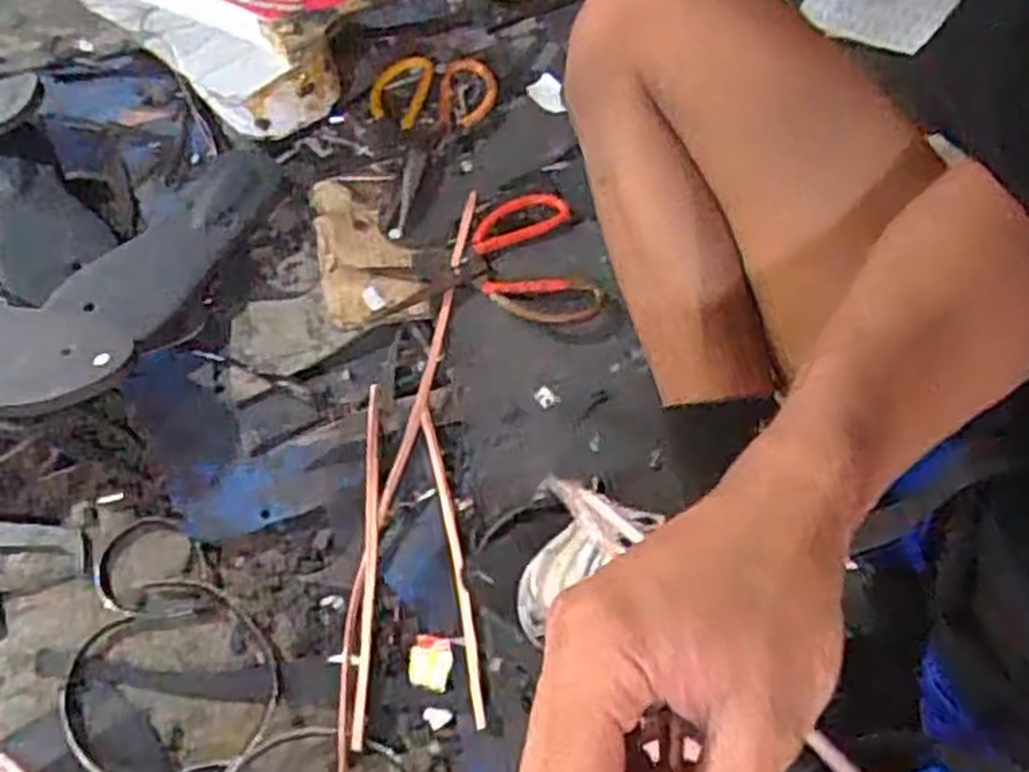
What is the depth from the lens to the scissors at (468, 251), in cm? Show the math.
Opposite edges: (362, 296), (607, 296)
Real size across the view ≈ 20.5 cm
Apparent size = 607 - 362 = 245 px
Focal length ≈ 880 px
Depth = focal length * real size / apparent size = 880 * 20.5 / 245 = 73.6 cm
